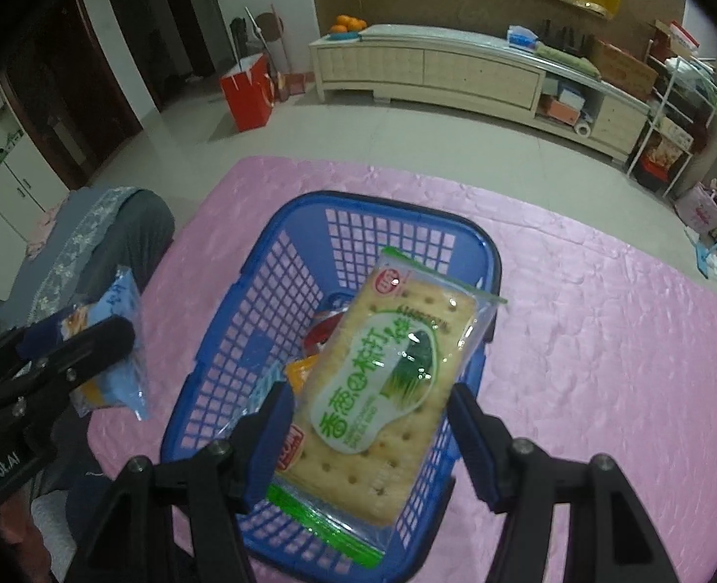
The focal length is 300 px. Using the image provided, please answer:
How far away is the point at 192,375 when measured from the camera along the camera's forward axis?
0.586ft

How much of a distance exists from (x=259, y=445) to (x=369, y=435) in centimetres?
4.4

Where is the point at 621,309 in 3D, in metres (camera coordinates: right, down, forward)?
(0.351, 0.018, 0.287)

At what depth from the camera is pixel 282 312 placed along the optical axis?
0.275 m

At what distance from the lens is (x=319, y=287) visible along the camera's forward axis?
32.6cm

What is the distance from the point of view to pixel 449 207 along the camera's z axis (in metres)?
0.391

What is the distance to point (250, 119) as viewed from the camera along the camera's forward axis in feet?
4.435

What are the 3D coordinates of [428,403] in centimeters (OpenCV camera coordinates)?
(2.6, 4.2, 10.5)

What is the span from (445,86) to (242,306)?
1.478 metres

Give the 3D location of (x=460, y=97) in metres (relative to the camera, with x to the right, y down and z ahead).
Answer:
(0.489, -0.965, 1.190)

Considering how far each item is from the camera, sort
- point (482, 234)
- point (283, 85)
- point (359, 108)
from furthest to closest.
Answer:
point (283, 85) → point (359, 108) → point (482, 234)

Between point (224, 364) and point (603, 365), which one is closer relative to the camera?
point (224, 364)

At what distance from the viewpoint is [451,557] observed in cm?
18.9

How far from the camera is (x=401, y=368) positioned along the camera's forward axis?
114 mm

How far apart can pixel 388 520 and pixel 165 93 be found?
3956 millimetres

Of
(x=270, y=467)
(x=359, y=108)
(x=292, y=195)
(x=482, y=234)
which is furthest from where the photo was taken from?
(x=359, y=108)

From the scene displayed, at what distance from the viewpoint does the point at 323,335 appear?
0.290 meters

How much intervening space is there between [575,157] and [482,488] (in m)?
1.622

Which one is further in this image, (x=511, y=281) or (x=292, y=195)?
(x=292, y=195)

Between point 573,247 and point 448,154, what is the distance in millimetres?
934

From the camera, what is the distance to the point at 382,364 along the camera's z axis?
4.58 inches

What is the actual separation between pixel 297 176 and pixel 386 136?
0.940 meters

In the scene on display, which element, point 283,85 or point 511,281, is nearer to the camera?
point 511,281
